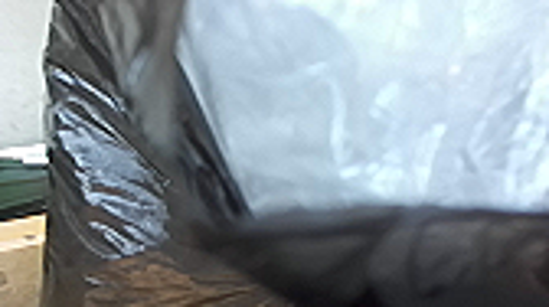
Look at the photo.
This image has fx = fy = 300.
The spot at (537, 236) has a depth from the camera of 14.2 centimeters.
